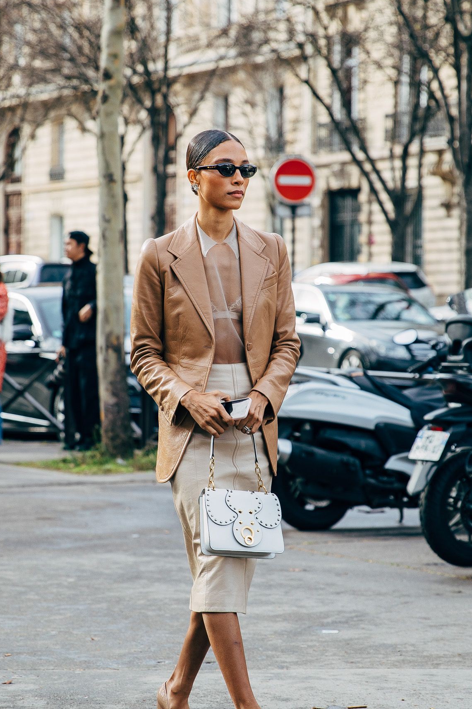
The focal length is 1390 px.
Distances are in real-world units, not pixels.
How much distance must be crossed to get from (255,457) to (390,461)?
14.4 feet

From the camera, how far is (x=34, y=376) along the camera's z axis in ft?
46.1

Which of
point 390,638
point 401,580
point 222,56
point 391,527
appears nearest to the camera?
point 390,638

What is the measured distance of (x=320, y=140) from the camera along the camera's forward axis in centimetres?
4300

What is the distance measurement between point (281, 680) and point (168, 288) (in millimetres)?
1603

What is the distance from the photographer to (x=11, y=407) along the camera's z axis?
1442 cm

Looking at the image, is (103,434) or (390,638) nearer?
(390,638)

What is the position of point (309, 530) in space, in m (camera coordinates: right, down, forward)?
(0.46, 1.11, 8.77)

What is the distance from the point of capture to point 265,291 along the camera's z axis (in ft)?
13.7

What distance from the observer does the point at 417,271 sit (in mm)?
30439

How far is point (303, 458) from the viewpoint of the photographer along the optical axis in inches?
330

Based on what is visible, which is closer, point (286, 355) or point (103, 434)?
point (286, 355)

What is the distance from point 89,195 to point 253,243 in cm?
4721

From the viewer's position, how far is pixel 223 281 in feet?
13.7

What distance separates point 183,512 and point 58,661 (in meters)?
1.43

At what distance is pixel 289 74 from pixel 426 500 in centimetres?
3508

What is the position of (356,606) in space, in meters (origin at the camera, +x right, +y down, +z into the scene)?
(0.55, 1.15, 6.34)

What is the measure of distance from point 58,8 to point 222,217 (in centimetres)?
2727

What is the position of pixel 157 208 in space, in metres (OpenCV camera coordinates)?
(-1.78, -3.32, 31.50)

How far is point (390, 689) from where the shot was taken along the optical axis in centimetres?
478

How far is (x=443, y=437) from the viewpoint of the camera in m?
7.38

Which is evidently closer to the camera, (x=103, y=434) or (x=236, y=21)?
(x=103, y=434)

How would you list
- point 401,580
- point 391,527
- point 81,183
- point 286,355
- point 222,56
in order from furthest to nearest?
point 81,183, point 222,56, point 391,527, point 401,580, point 286,355
